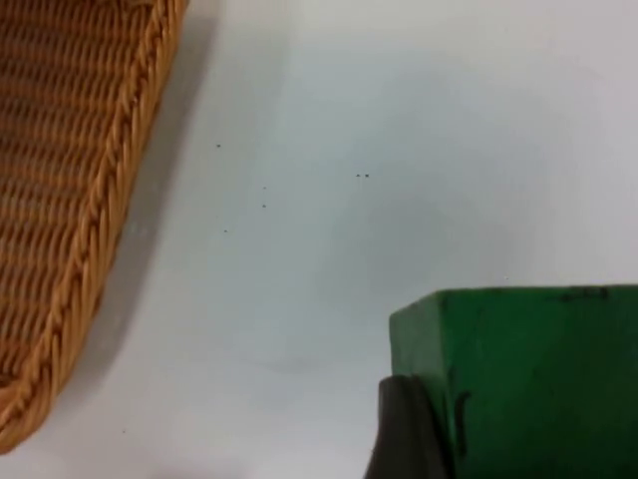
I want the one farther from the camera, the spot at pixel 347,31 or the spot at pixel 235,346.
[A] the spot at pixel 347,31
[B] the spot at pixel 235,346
A
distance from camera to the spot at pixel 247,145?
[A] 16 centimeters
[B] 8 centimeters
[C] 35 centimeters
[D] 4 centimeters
C
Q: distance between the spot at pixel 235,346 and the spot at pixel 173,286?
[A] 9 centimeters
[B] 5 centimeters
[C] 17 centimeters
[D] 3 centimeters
B
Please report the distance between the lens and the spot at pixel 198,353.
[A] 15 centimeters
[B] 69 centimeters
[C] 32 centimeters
C
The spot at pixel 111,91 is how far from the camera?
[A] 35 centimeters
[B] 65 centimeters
A
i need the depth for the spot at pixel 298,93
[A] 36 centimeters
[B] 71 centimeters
A
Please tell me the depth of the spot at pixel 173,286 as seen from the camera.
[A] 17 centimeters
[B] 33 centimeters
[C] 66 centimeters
B
